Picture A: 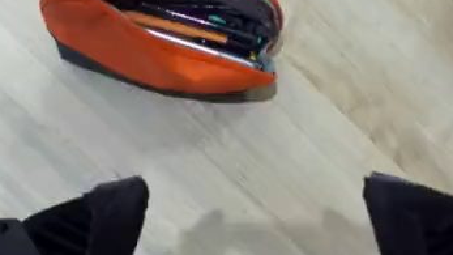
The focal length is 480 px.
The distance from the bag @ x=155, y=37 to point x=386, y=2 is 26.7 cm.
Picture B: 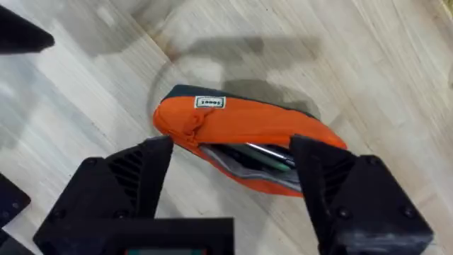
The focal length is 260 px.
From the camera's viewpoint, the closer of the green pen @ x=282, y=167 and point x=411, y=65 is the green pen @ x=282, y=167.
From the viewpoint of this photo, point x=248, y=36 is 33.6 cm away.
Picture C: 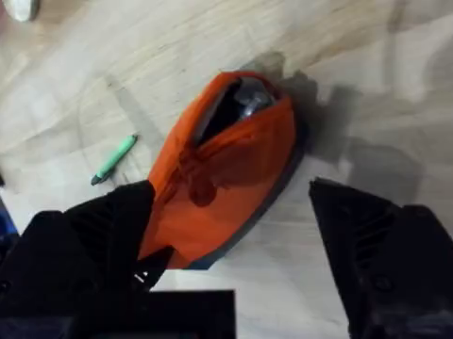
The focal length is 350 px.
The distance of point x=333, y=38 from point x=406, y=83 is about 5.2 cm.
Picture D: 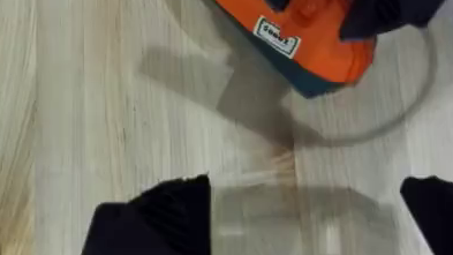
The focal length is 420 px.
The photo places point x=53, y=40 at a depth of 39.0 cm.
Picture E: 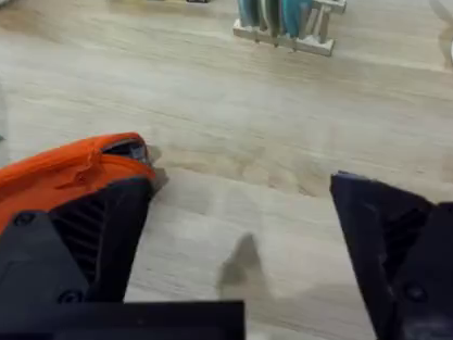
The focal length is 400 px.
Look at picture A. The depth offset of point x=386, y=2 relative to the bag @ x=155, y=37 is 10.1 cm.
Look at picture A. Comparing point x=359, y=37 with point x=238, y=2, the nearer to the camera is point x=238, y=2.
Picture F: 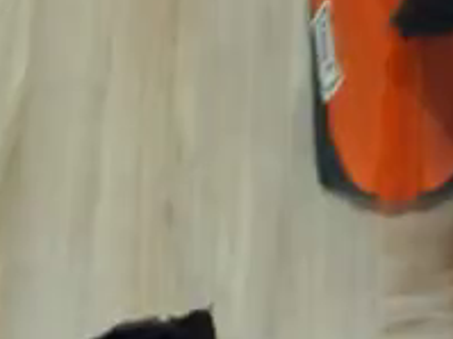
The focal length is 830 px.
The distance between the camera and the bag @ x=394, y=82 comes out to 30.8 cm.
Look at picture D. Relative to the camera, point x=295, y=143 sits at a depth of 35.5 cm.
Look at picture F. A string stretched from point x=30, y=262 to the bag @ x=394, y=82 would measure 19.8 cm.
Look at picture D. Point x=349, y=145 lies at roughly 35.2 cm from the camera.
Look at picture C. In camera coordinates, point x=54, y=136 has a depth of 51.8 cm.
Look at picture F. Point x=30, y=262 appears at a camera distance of 40.1 cm.
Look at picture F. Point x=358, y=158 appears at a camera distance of 33.6 cm.
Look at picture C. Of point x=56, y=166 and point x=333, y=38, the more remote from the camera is point x=56, y=166.
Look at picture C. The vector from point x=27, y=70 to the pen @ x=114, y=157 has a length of 21.4 cm.
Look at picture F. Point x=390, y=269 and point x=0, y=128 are 20.9 cm apart.
